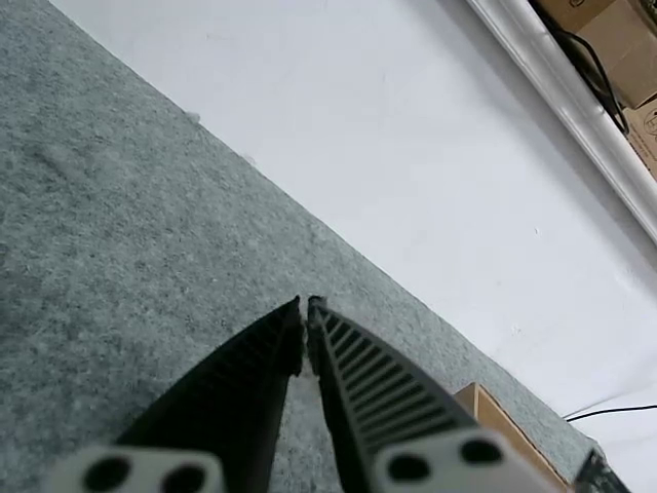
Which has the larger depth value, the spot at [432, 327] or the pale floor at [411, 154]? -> the spot at [432, 327]
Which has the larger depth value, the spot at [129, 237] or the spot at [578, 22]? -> the spot at [578, 22]
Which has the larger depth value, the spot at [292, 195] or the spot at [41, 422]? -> the spot at [292, 195]
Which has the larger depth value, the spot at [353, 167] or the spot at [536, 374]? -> the spot at [536, 374]
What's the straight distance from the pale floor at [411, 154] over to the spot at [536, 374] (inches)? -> 14.5 inches
